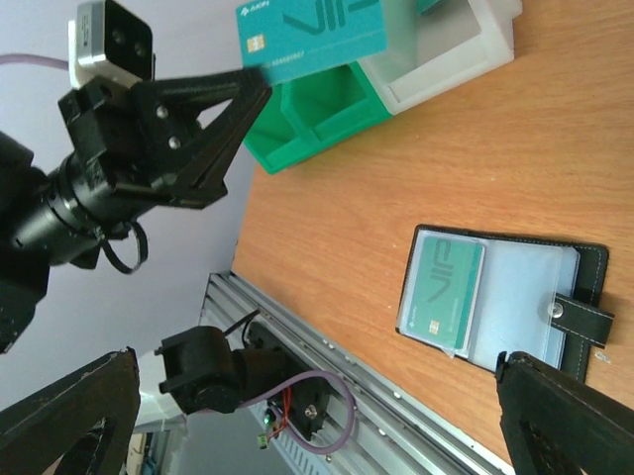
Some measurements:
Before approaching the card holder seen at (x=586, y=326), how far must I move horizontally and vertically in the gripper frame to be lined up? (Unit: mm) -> right: 162 mm / down: 78 mm
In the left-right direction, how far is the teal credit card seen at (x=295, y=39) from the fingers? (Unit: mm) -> left: 13 mm
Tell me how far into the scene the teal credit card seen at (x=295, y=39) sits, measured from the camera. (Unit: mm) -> 219 mm
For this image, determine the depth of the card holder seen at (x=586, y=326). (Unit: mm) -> 231 mm
